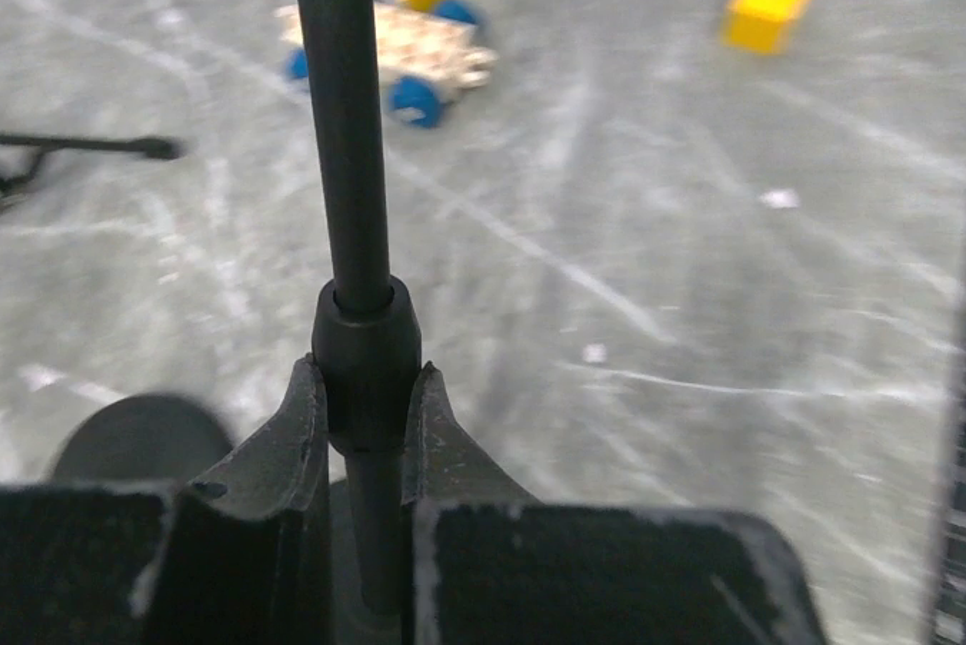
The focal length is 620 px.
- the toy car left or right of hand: right
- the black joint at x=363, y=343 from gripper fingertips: 0.029 m
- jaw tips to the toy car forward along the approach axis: 0.200 m
